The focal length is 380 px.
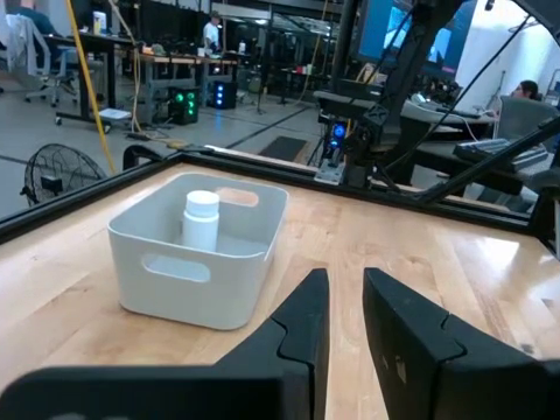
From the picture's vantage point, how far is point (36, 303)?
0.352 meters

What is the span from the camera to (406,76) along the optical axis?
2.103 ft

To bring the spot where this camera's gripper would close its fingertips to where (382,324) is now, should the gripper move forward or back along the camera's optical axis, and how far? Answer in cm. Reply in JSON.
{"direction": "back", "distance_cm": 2.4}

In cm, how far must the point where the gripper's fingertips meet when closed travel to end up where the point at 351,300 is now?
32.4

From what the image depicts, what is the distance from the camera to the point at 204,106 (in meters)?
4.560

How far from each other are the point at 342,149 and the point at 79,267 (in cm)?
50.9

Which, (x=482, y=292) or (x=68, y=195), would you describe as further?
(x=68, y=195)

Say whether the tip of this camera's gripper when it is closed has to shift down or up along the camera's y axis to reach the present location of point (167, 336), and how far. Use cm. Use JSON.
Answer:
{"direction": "down", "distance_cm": 8.9}

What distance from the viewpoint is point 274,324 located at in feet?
0.236

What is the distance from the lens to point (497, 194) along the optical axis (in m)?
1.041

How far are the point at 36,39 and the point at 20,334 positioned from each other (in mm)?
4572

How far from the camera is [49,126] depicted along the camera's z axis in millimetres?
3538

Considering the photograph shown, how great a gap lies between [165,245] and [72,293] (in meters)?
0.124

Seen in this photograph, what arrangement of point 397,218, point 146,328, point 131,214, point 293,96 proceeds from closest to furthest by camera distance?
point 146,328
point 131,214
point 397,218
point 293,96

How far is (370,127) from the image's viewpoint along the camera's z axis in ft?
2.256

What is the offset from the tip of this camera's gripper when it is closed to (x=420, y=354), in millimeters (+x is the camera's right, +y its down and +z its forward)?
(6, 5, -45)

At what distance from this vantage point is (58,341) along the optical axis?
31.3 centimetres

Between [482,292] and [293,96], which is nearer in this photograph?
[482,292]

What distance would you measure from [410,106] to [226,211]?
2.484 feet

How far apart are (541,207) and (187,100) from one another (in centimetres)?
369.0

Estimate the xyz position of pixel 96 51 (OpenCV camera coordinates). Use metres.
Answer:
(-1.653, -1.430, 3.536)

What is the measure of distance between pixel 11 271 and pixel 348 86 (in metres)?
0.779

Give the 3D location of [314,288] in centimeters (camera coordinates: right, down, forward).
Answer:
(0.8, 1.9, 9.0)

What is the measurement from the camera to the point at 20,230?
46.4 cm

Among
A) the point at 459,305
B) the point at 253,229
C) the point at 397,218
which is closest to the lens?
the point at 459,305

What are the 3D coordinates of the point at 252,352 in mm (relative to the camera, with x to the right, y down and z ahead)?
(-4, 23, 61)

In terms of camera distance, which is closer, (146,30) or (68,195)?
(68,195)
